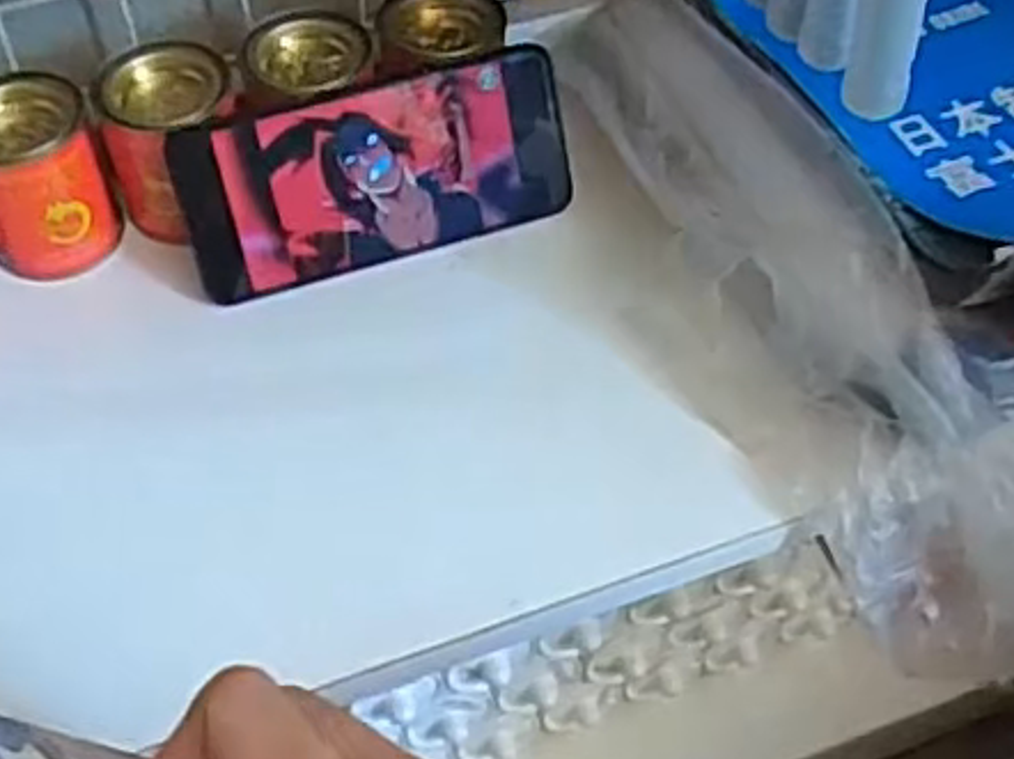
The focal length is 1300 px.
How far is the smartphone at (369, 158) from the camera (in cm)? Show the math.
Edge pixels: (184, 223), (563, 123)
Real size across the line of sight ≈ 16.4 cm
Apparent size = √((563 - 184)² + (223 - 123)²) = 392 px
Depth = focal length × real size / apparent size = 1300 × 16.4 / 392 = 54.4 cm
